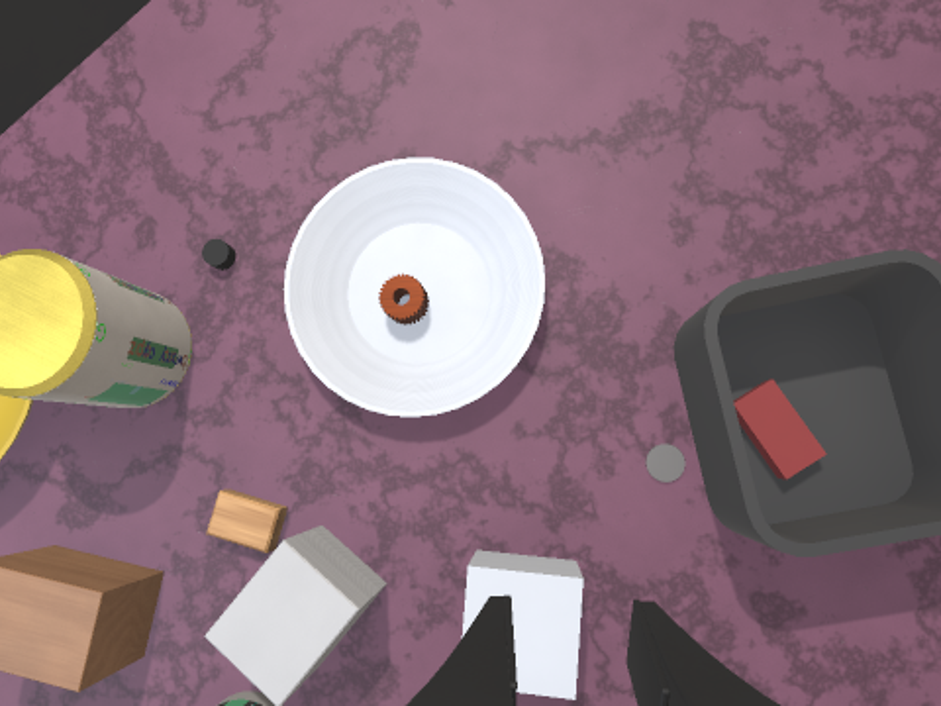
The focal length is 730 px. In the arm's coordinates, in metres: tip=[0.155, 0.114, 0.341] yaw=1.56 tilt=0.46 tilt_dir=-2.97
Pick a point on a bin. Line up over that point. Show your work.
Bin: pixel (859, 401)
Where the gripper would land: (546, 515)
Gap right in the picture ≈ 0.172 m
Gap up in the picture ≈ 0.070 m
Picture right, in the arm's axes = (cos(yaw), sin(yaw)) = (cos(1.56), sin(1.56)) = (0.011, 1.000)
Picture up, in the arm's axes = (-sin(yaw), cos(yaw)) = (-1.000, 0.011)
Move = gap right · picture right + gap up · picture up = 0.172 · (0.011, 1.000) + 0.070 · (-1.000, 0.011) = (-0.068, 0.173) m
New position = tip + move = (0.155, 0.114) + (-0.068, 0.173) = (0.087, 0.287) m
Distance to move = √((-0.068)² + 0.173²) = 0.186 m
Already lined up (within 0.02 m)? 0.186 ≥ 0.02, so no
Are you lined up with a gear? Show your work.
Gear: pixel (400, 291)
Where the gripper would land: (546, 515)
Gap right in the picture ≈ -0.087 m
Gap up in the picture ≈ 0.127 m
Picture right, in the arm's axes = (cos(yaw), sin(yaw)) = (cos(1.56), sin(1.56)) = (0.011, 1.000)
Picture up, in the arm's axes = (-sin(yaw), cos(yaw)) = (-1.000, 0.011)
Move = gap right · picture right + gap up · picture up = -0.087 · (0.011, 1.000) + 0.127 · (-1.000, 0.011) = (-0.128, -0.086) m
New position = tip + move = (0.155, 0.114) + (-0.128, -0.086) = (0.027, 0.028) m
Distance to move = √((-0.128)² + (-0.086)²) = 0.154 m
Lined up (within 0.02 m)? 0.154 ≥ 0.02, so no
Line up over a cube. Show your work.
Cube: pixel (536, 614)
Where the gripper would land: (546, 515)
Gap right in the picture ≈ -0.006 m
Gap up in the picture ≈ -0.043 m
Picture right, in the arm's axes = (cos(yaw), sin(yaw)) = (cos(1.56), sin(1.56)) = (0.011, 1.000)
Picture up, in the arm's axes = (-sin(yaw), cos(yaw)) = (-1.000, 0.011)
Move = gap right · picture right + gap up · picture up = -0.006 · (0.011, 1.000) + (-0.043) · (-1.000, 0.011) = (0.043, -0.006) m
New position = tip + move = (0.155, 0.114) + (0.043, -0.006) = (0.198, 0.108) m
Distance to move = √(0.043² + (-0.006)²) = 0.043 m
Already lined up (within 0.02 m)? 0.043 ≥ 0.02, so no
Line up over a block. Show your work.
Block: pixel (295, 612)
Where the gripper would land: (546, 515)
Gap right in the picture ≈ -0.124 m
Gap up in the picture ≈ -0.046 m
Picture right, in the arm's axes = (cos(yaw), sin(yaw)) = (cos(1.56), sin(1.56)) = (0.011, 1.000)
Picture up, in the arm's axes = (-sin(yaw), cos(yaw)) = (-1.000, 0.011)
Move = gap right · picture right + gap up · picture up = -0.124 · (0.011, 1.000) + (-0.046) · (-1.000, 0.011) = (0.045, -0.125) m
New position = tip + move = (0.155, 0.114) + (0.045, -0.125) = (0.200, -0.011) m
Distance to move = √(0.045² + (-0.125)²) = 0.133 m
Already lined up (within 0.02 m)? 0.133 ≥ 0.02, so no
